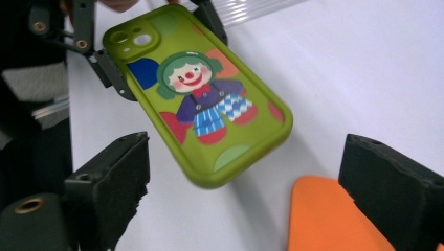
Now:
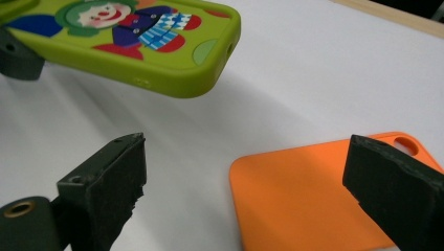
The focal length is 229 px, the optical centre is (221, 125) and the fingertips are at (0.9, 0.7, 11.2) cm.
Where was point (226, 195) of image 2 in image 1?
[285, 199]
